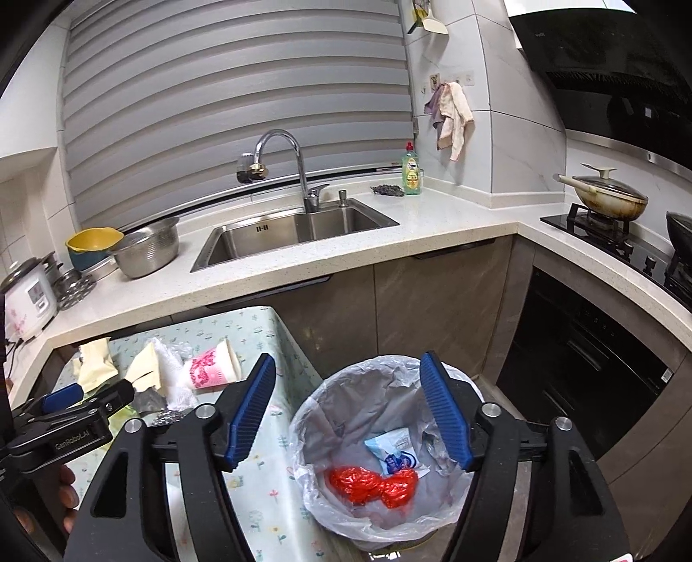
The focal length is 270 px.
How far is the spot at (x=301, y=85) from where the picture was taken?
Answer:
The picture puts the spot at (x=301, y=85) at a depth of 84.4 cm.
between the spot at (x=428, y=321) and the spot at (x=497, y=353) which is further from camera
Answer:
Out of the spot at (x=428, y=321) and the spot at (x=497, y=353), the one further from the camera is the spot at (x=497, y=353).
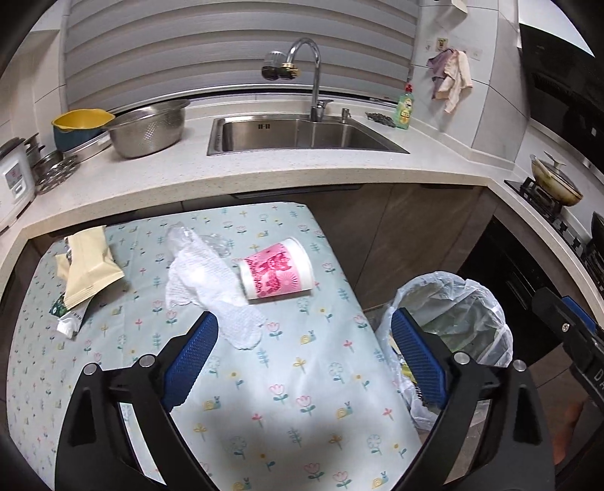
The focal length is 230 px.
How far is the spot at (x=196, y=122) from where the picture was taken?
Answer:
The picture puts the spot at (x=196, y=122) at a depth of 71.1 cm.
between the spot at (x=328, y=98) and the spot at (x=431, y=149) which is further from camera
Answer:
Out of the spot at (x=328, y=98) and the spot at (x=431, y=149), the one further from the camera is the spot at (x=328, y=98).
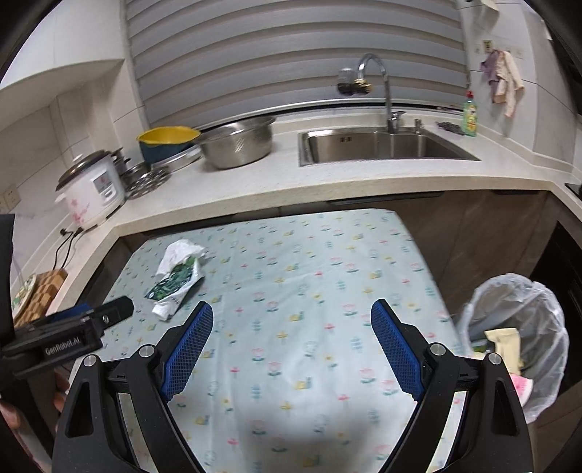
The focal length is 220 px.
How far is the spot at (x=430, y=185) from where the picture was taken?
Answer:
The picture puts the spot at (x=430, y=185) at a depth of 43.6 cm.
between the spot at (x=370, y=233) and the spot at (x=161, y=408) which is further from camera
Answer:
Out of the spot at (x=370, y=233) and the spot at (x=161, y=408), the one further from the camera is the spot at (x=370, y=233).
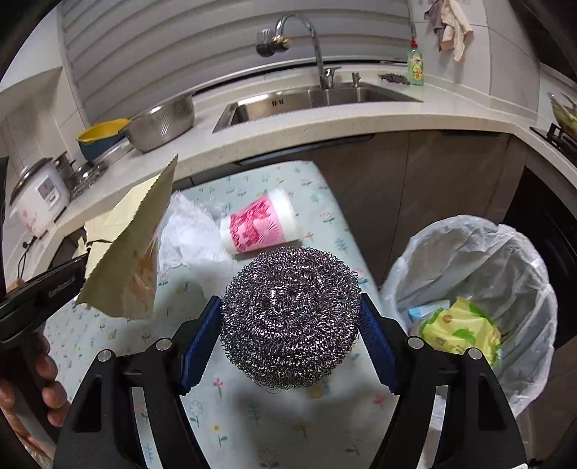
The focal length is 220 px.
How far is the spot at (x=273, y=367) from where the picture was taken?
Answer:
The picture puts the spot at (x=273, y=367) at a depth of 8.6 cm.
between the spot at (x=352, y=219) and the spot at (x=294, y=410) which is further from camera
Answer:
Out of the spot at (x=352, y=219) and the spot at (x=294, y=410), the one further from the camera is the spot at (x=352, y=219).
